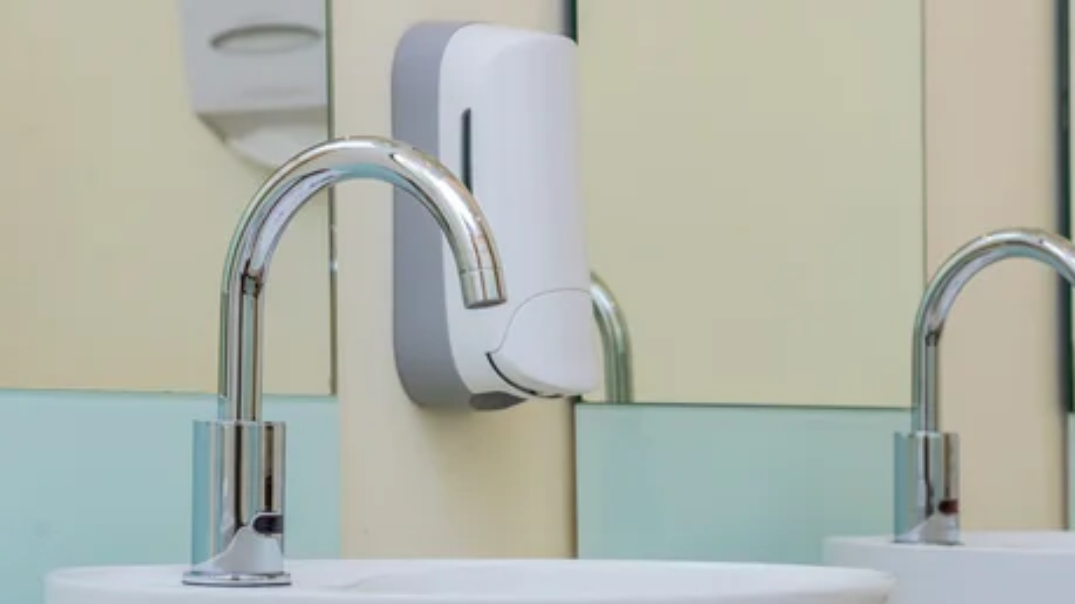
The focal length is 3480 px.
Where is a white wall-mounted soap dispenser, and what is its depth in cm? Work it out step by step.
Pixel: (523, 207)
Opposite edges: (485, 24), (500, 408)
Size in the image = √((500 - 485)² + (408 - 24)²) = 384 px
Real size ≈ 23.5 cm
Distance = focal length · real size / size in the image = 3480 · 23.5 / 384 = 213.0 cm
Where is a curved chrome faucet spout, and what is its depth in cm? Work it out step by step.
Pixel: (247, 272)
Opposite edges: (186, 581), (396, 146)
Size in the image = √((396 - 186)² + (581 - 146)²) = 483 px
Real size ≈ 26.0 cm
Distance = focal length · real size / size in the image = 3480 · 26.0 / 483 = 187.3 cm
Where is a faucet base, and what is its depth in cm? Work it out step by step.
Pixel: (926, 488)
Opposite edges: (926, 434), (926, 541)
Size in the image = 541 - 434 = 107 px
Real size ≈ 7.4 cm
Distance = focal length · real size / size in the image = 3480 · 7.4 / 107 = 240.7 cm
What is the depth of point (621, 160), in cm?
232.2
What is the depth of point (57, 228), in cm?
193.9
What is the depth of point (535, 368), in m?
2.120
